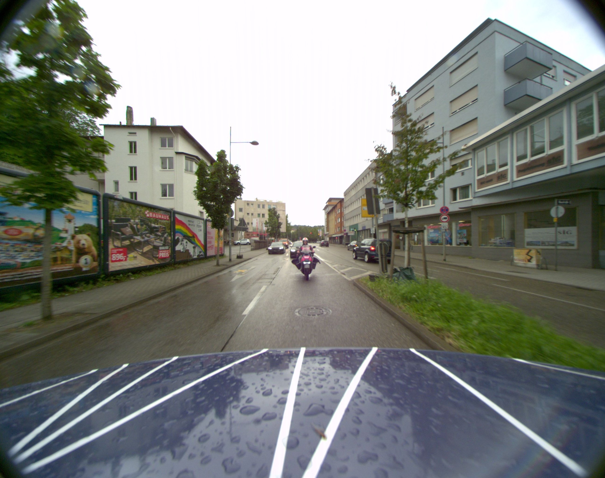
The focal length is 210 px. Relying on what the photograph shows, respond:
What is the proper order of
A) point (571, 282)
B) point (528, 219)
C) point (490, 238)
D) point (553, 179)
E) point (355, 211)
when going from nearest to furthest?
point (571, 282), point (553, 179), point (528, 219), point (490, 238), point (355, 211)

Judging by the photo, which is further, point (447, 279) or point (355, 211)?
point (355, 211)

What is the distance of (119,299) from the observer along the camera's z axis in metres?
6.08

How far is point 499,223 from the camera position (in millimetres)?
16863

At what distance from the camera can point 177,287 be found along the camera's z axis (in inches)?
303

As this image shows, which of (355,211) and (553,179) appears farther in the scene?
(355,211)

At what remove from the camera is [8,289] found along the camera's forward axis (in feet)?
15.8

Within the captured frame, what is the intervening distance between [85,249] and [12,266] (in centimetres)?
166

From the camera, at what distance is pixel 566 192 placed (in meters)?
12.1

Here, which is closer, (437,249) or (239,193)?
(239,193)

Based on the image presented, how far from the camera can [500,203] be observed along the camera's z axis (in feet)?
48.8

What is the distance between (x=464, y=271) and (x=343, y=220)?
4966 cm

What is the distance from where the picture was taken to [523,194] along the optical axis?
45.6ft

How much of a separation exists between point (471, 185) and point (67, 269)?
2544 cm

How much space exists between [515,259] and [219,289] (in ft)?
52.9

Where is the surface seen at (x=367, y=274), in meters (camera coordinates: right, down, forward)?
(3.01, 1.54, 9.97)

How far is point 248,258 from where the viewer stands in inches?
796

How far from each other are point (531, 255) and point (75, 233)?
1990 centimetres

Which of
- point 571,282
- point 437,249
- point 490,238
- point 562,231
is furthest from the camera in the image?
point 437,249

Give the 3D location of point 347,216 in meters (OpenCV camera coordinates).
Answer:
(11.46, -6.53, 55.30)

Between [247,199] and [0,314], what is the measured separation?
237 feet

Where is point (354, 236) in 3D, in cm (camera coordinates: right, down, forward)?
(1202, -122, 4983)

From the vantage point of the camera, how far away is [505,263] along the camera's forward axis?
14.7 m
